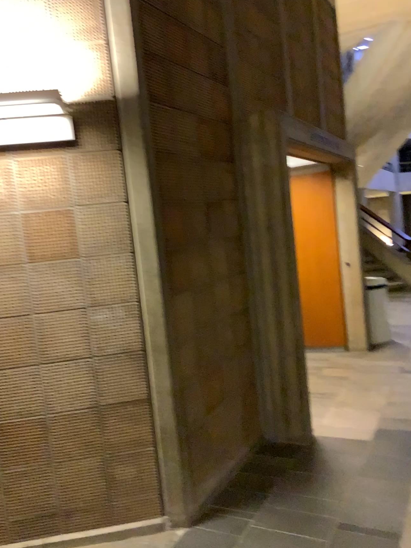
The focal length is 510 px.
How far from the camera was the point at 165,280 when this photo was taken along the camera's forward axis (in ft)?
8.44

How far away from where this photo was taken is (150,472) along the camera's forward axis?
2.66 meters

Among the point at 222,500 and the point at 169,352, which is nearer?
the point at 169,352

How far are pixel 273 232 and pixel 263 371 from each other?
978 mm

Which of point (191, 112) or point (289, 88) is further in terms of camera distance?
point (289, 88)

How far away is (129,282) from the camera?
8.41 ft

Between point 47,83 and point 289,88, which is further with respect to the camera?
point 289,88

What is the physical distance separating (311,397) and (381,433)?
32.6 inches

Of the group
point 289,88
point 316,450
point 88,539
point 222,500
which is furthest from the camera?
point 289,88

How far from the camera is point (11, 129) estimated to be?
2.34 metres

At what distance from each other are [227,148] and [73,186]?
4.10 feet

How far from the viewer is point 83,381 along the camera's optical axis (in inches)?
101

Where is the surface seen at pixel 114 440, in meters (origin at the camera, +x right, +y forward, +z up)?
(-0.46, 2.62, -0.85)

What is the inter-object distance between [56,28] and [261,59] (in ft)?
6.43

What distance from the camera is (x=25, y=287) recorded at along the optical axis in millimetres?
2502

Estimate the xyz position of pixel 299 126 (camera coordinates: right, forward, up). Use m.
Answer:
(0.72, 3.91, 1.13)

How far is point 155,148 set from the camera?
8.51 feet

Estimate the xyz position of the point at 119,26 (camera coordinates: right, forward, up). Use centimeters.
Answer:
(-41, 243, 119)

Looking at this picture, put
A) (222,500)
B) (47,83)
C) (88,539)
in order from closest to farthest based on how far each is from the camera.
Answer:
(47,83) → (88,539) → (222,500)

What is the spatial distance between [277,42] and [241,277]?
86.5 inches

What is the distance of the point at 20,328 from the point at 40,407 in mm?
408

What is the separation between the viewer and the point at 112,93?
8.15 feet

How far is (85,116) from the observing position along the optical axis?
2.48 m
